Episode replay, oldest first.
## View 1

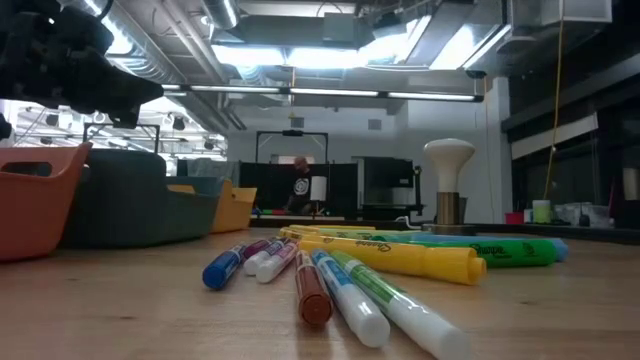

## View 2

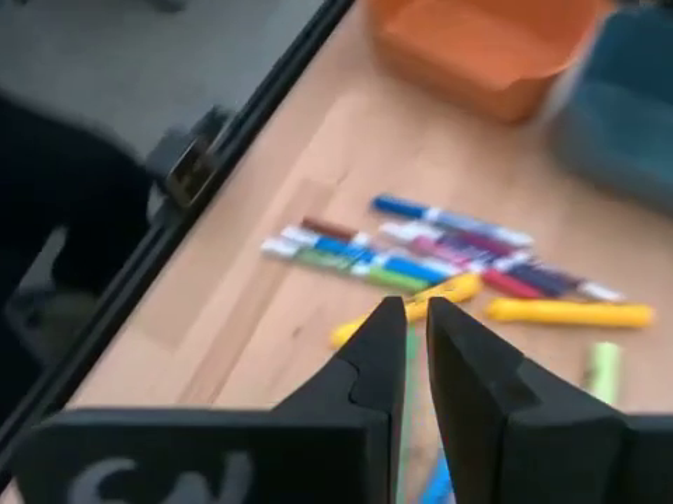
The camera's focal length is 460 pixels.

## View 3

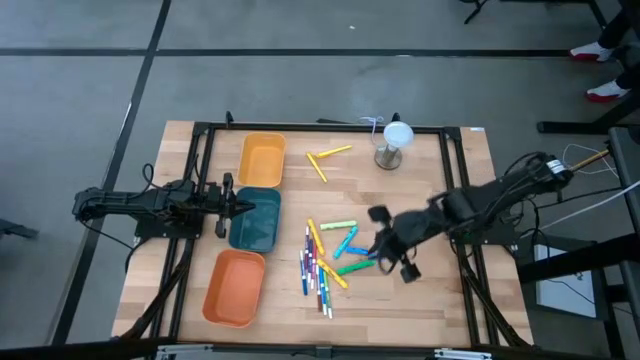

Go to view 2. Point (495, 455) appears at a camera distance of 0.06 m.
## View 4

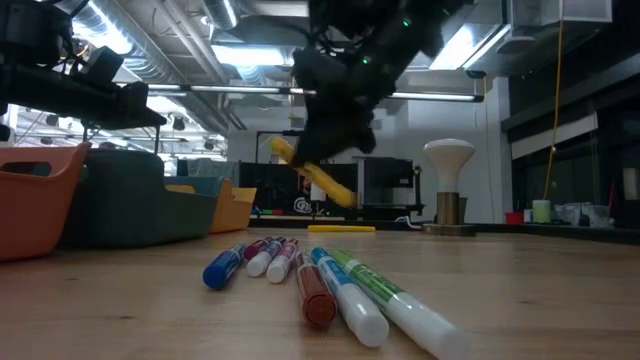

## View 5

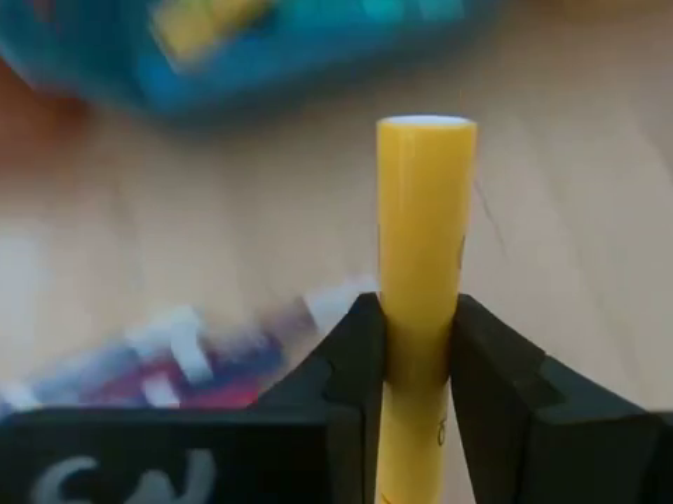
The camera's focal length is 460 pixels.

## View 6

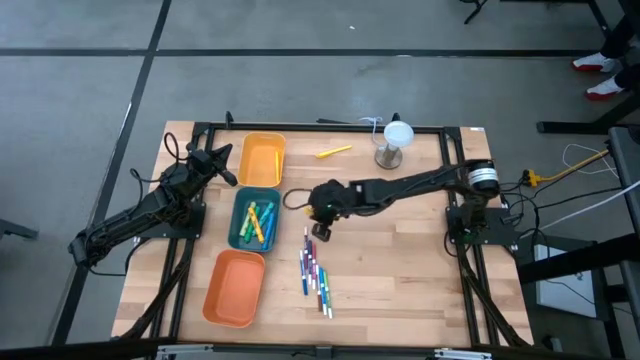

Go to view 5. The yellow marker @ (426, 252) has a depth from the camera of 0.08 m.
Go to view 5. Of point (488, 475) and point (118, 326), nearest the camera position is point (488, 475).
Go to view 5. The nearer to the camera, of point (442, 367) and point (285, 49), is point (442, 367).
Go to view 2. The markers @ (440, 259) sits 0.38 m from the camera.
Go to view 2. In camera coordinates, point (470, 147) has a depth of 0.44 m.
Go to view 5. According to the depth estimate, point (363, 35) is 0.21 m from the camera.
